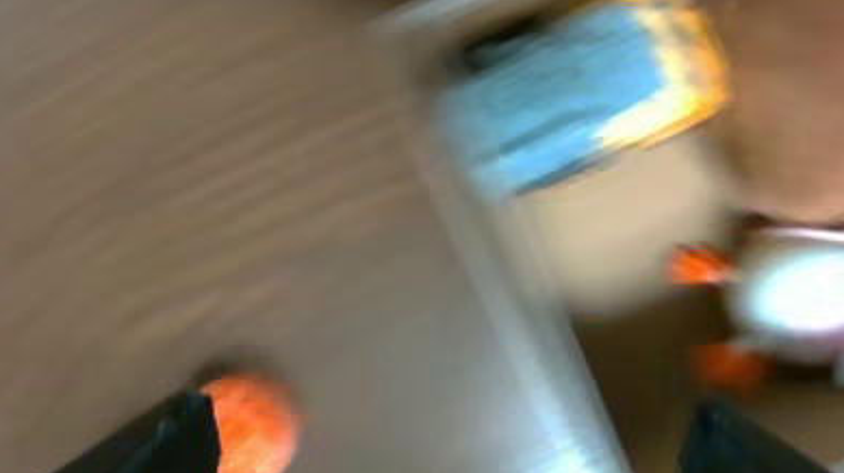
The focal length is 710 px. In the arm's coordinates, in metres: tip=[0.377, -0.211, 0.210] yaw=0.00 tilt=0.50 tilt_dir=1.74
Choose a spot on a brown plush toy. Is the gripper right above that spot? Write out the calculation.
Brown plush toy: at (842, 122)
Where the gripper would land: (476, 273)
Offset right in the picture ≈ 0.118 m
Offset up in the picture ≈ 0.057 m
Picture right, in the arm's axes = (cos(yaw), sin(yaw)) = (cos(0.00), sin(0.00)) = (1.000, 0.000)
Picture up, in the arm's axes = (-sin(yaw), cos(yaw)) = (0.000, 1.000)
Move = offset right × picture right + offset up × picture up = 0.118 × (1.000, 0.000) + 0.057 × (0.000, 1.000) = (0.118, 0.057) m
New position = tip + move = (0.377, -0.211) + (0.118, 0.057) = (0.495, -0.154) m
Length of the move = √(0.118² + 0.057²) = 0.131 m
Lined up (within 0.02 m)? 0.131 ≥ 0.02, so no
